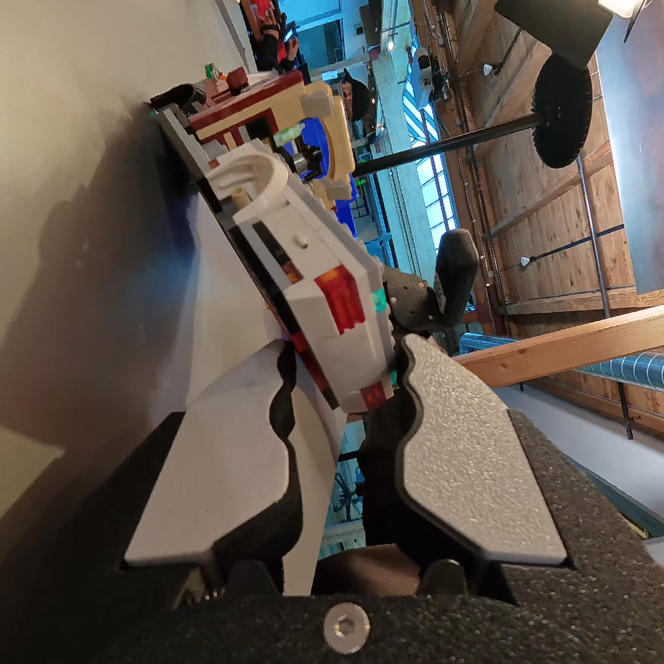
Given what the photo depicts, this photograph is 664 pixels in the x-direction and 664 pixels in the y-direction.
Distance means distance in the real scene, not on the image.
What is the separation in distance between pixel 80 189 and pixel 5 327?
0.061 m

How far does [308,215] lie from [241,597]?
0.304 ft

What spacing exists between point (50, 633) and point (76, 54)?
18.2cm

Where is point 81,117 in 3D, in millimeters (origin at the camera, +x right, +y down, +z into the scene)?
(-85, -72, 144)

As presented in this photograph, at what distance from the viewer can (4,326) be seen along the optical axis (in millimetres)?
88

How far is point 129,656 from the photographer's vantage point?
0.044 metres

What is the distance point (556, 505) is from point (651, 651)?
2.3cm

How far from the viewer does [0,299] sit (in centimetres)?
8.9

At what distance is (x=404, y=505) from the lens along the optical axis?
0.221ft

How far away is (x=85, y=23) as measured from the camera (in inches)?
6.61

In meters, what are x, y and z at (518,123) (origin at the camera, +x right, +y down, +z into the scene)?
(0.765, -0.829, 1.595)

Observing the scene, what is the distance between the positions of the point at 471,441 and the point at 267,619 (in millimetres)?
53

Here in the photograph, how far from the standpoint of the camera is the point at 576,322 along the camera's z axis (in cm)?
436.9

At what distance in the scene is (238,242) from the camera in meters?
0.111

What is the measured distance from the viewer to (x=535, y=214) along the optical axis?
16.432 ft

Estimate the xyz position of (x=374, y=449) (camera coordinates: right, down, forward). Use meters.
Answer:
(0.058, 0.157, 0.479)

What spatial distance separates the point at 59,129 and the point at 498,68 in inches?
252.96

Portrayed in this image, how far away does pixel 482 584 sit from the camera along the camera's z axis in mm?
59
